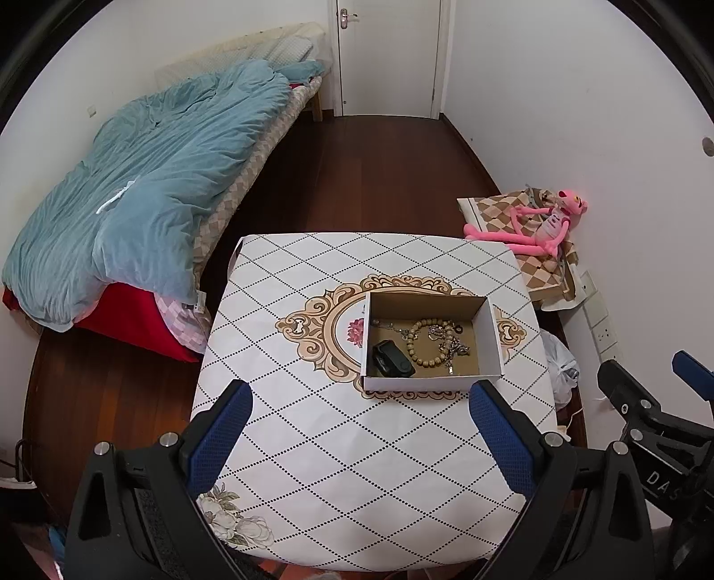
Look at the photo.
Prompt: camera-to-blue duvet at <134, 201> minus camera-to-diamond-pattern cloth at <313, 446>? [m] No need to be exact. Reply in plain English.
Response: Along the viewing axis, the blue duvet at <134, 201> lies beyond the diamond-pattern cloth at <313, 446> by 0.06 m.

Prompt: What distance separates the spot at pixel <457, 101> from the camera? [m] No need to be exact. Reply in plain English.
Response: From where the picture was taken, the spot at pixel <457, 101> is about 1.60 m away.

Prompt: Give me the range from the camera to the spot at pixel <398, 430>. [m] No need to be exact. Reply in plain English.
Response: Looking through the camera, the spot at pixel <398, 430> is about 0.34 m away.

